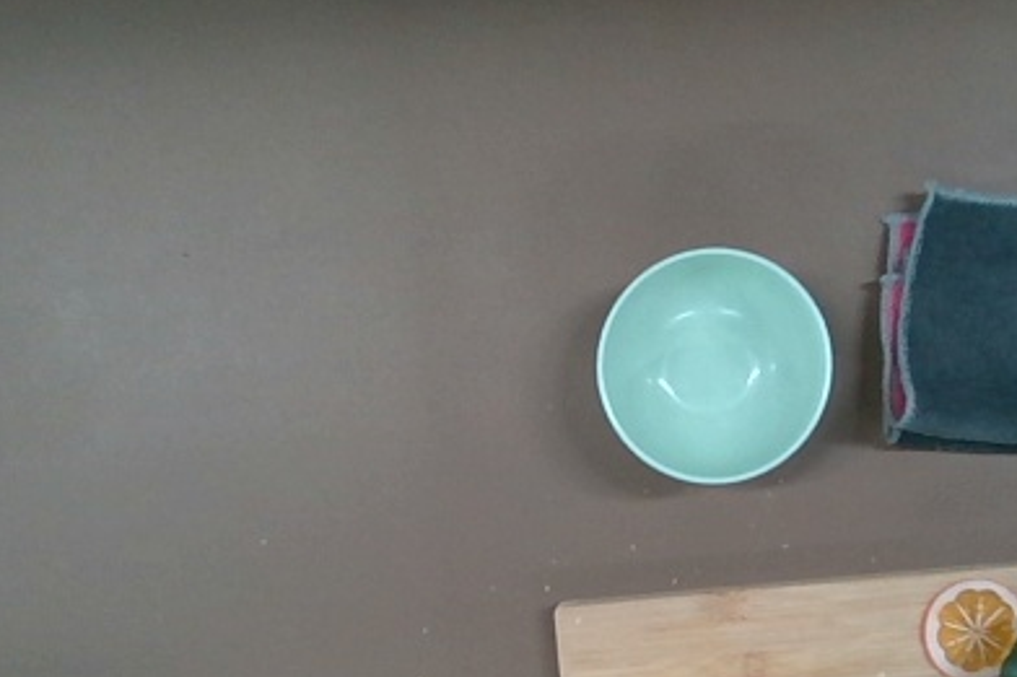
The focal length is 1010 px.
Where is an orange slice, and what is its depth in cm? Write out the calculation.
Position in the image: (974, 623)
Edge pixels: (947, 675), (993, 582)
Size in pixels = sqrt((993 - 947)^2 + (675 - 582)^2) = 104 px
Real size: about 5.8 cm
Depth = focal length * real size / size in pixels = 1010 * 5.8 / 104 = 56.3 cm
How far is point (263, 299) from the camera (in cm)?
57.2
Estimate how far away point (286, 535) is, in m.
0.584
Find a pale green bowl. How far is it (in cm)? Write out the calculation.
Position in the image: (714, 354)
Edge pixels: (598, 367), (831, 367)
Size in pixels = 831 - 598 = 233 px
Real size: about 12.1 cm
Depth = focal length * real size / size in pixels = 1010 * 12.1 / 233 = 52.5 cm
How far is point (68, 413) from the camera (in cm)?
58.1
